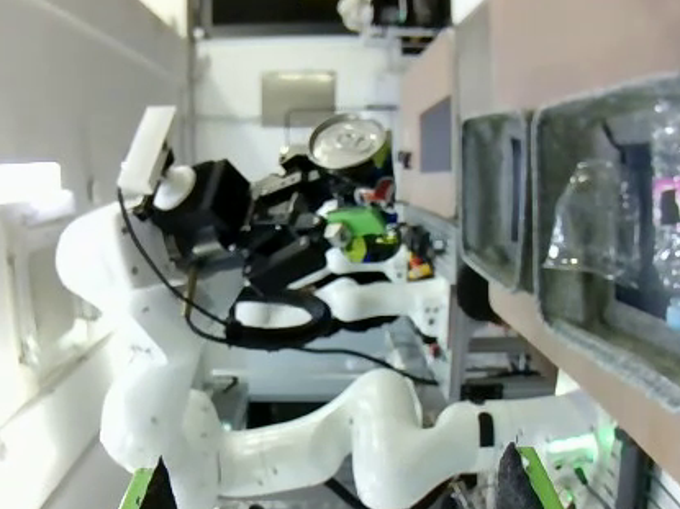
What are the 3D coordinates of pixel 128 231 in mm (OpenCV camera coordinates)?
(-162, -20, 444)

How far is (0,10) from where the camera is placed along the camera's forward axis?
238.7 centimetres

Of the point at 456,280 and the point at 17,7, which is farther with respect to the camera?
the point at 17,7

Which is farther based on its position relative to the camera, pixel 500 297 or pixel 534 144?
pixel 500 297

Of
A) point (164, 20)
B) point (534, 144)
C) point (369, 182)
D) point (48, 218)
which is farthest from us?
point (164, 20)

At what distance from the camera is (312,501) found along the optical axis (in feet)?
14.593

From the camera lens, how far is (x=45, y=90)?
115.53 inches

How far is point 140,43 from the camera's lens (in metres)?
4.601

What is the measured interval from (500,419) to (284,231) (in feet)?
1.948

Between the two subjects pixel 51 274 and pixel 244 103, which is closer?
pixel 51 274

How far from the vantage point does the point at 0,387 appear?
2.346 metres

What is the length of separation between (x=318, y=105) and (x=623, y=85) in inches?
243.91

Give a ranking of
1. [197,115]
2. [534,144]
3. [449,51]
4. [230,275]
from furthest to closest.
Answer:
1. [197,115]
2. [449,51]
3. [534,144]
4. [230,275]

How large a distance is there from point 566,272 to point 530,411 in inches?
15.87

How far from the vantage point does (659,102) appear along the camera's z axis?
39.1 centimetres

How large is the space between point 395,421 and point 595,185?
0.490m

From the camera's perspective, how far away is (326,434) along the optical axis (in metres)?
0.865

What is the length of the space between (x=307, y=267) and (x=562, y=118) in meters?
0.312

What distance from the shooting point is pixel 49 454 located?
8.862 feet

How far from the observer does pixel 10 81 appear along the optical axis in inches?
100.06

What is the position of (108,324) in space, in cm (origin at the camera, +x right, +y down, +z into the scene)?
(-151.1, 44.5, 371.6)

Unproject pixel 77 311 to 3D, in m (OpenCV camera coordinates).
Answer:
(-1.543, 0.318, 3.300)

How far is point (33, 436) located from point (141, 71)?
3.172m
